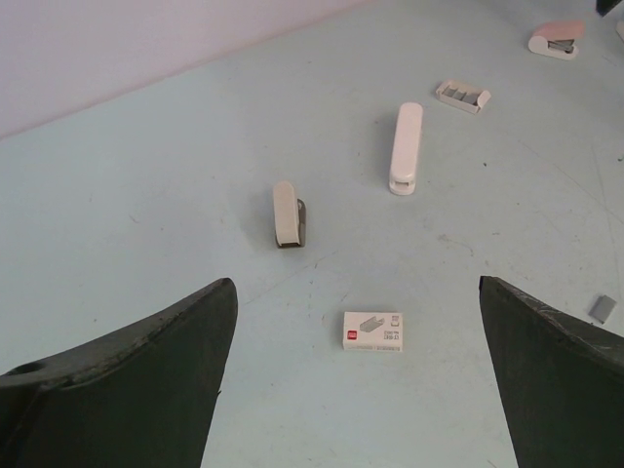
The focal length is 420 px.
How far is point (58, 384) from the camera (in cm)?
6.2
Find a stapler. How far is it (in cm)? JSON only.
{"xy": [556, 34], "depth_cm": 56.4}
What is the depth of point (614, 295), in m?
0.40
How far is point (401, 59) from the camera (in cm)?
60.0
